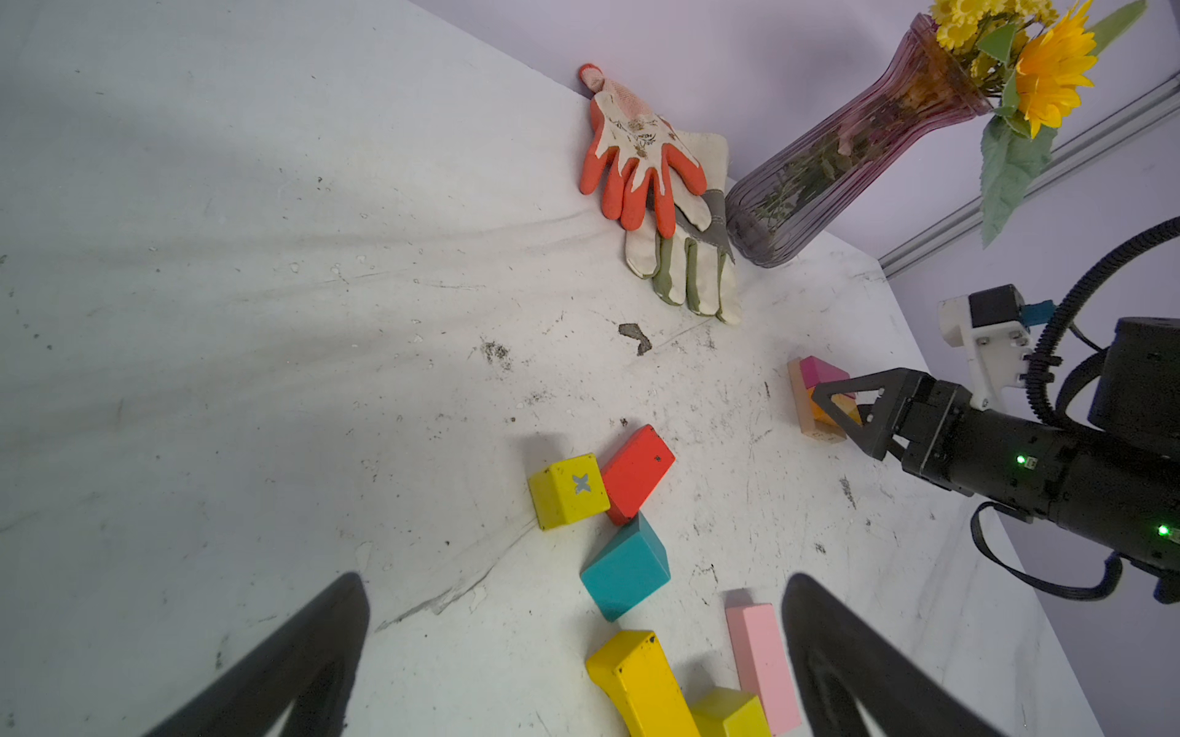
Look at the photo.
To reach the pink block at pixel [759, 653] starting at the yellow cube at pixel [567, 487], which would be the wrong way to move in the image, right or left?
left
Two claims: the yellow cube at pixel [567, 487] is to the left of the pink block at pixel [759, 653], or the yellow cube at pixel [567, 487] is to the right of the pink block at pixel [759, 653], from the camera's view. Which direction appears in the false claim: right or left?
right
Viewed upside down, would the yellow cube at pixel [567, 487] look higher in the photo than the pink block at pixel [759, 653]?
no
